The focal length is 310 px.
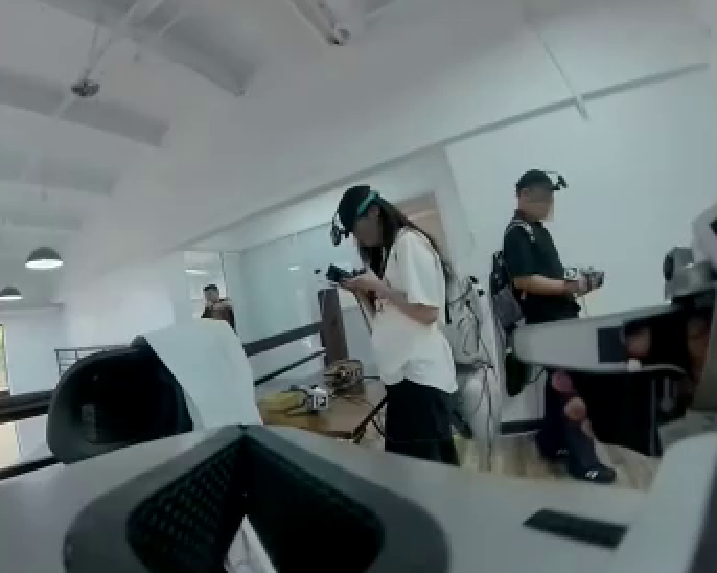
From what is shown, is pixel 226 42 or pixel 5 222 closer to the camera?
pixel 226 42

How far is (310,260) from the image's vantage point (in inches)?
197.50

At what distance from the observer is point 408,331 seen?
1297 mm

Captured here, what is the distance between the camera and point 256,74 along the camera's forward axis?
115.34 inches

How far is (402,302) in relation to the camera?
128.5cm

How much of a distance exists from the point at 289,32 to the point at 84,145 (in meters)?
3.080

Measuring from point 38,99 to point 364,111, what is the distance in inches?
135.37

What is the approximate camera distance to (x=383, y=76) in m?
2.483

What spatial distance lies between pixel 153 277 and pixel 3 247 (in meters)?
3.580

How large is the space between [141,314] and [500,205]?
504.7cm

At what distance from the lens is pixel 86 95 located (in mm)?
1434

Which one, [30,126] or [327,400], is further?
[30,126]

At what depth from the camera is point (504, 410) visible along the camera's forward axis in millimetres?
2743

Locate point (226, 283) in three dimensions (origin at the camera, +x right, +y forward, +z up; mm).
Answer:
(-2333, 5331, 39)

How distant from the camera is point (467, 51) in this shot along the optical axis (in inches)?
87.50

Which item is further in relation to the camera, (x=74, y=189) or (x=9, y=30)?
(x=74, y=189)

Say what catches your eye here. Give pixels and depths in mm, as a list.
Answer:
- wooden table [337,408]: 1347 mm
- black chair [116,400]: 365 mm

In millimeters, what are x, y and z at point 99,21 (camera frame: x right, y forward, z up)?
(-1804, 1391, 2117)
